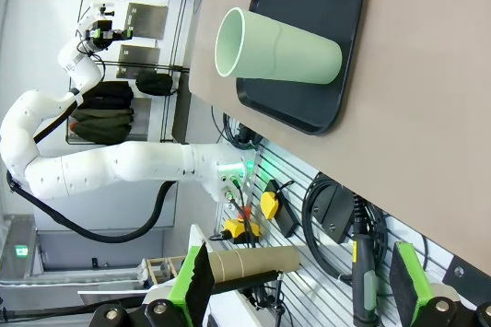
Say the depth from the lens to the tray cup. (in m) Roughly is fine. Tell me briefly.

0.38 m, roughly.

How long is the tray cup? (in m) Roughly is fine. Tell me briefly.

About 0.17 m, I think.

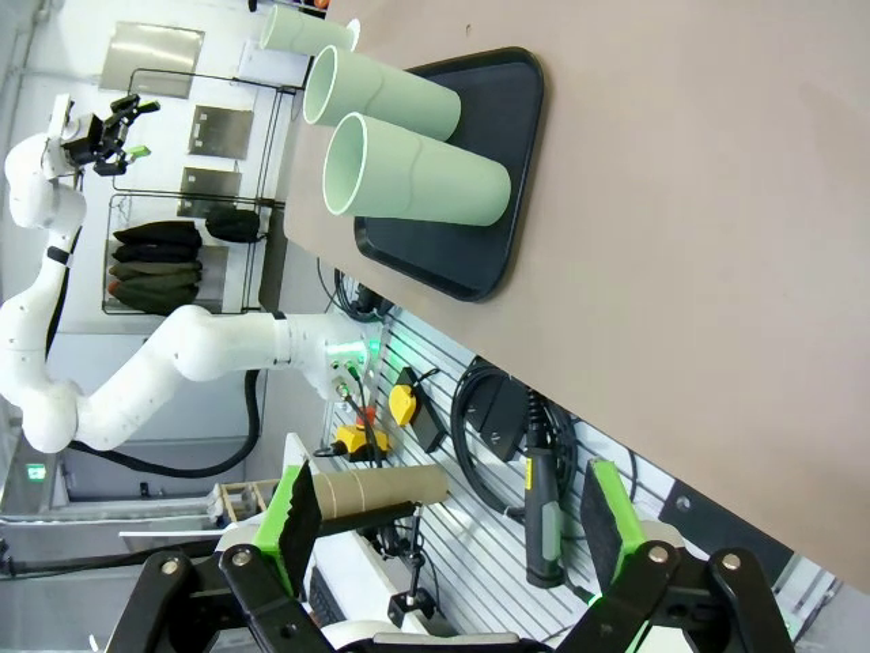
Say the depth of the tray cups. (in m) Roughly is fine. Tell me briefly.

0.38 m, roughly.

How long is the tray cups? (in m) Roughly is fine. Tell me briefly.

About 0.17 m, I think.

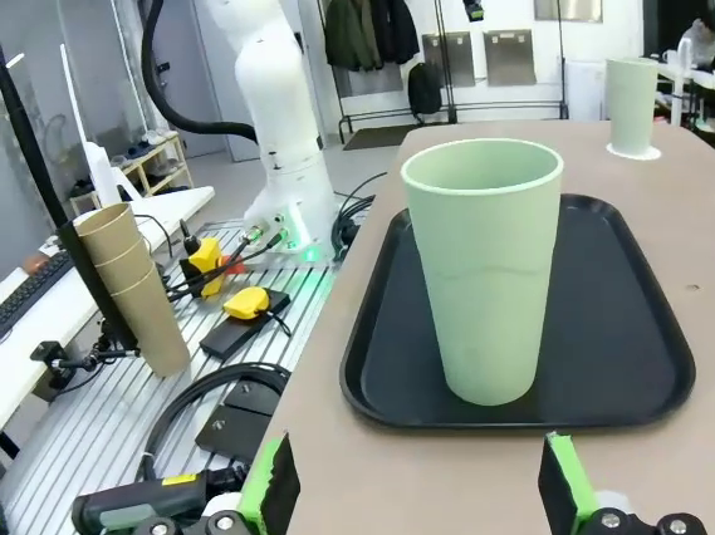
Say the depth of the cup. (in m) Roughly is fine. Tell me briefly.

0.23 m, roughly.

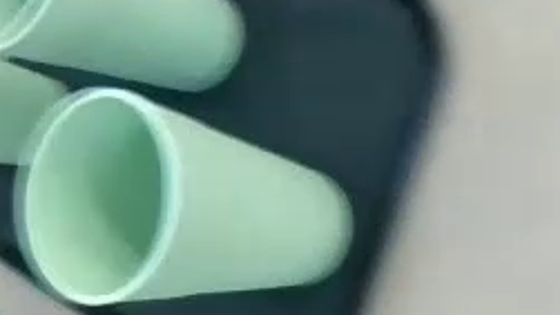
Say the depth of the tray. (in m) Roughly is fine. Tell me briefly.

0.44 m, roughly.

